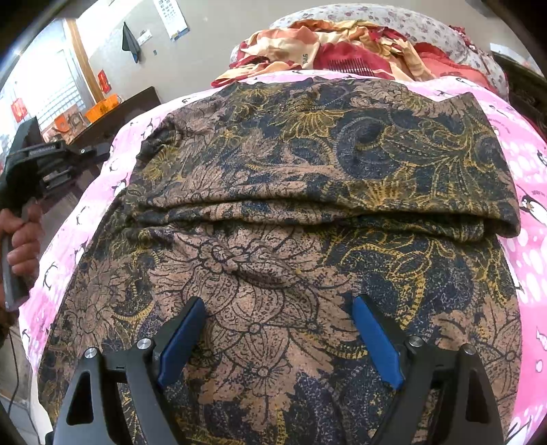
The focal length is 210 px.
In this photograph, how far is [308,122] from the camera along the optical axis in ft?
0.613

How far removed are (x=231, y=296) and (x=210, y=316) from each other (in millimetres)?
16

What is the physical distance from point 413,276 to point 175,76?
71.94 inches

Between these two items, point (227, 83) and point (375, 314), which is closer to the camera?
point (375, 314)

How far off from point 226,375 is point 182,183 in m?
0.179

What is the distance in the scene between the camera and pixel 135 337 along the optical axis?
11.0 cm

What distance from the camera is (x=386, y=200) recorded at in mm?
114

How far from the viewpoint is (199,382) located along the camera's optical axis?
0.082 m

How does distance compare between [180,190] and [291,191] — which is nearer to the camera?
[291,191]

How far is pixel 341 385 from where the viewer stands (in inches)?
2.84

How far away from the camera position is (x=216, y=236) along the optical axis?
142 mm

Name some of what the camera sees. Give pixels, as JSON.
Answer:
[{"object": "pink penguin-print bed sheet", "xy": [527, 151]}]

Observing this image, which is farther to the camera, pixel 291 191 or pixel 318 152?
pixel 318 152

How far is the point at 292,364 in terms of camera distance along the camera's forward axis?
0.083m

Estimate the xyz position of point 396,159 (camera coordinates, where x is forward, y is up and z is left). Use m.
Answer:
(0.138, 0.065, -0.095)

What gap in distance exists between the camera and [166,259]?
0.457 feet

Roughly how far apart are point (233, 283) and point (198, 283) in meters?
0.023

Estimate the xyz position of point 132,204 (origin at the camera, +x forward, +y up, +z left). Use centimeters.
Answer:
(20.5, 4.4, 16.8)
